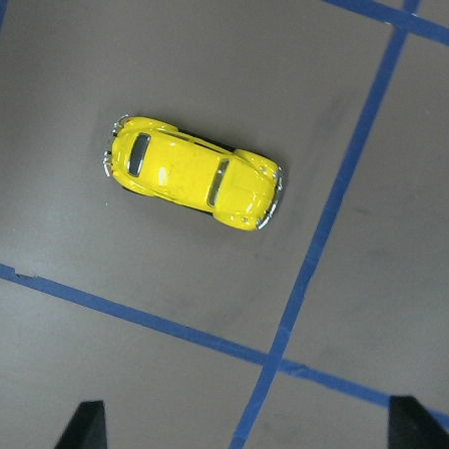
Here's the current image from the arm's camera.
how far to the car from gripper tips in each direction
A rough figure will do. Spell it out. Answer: left four centimetres / up ten centimetres / forward thirteen centimetres
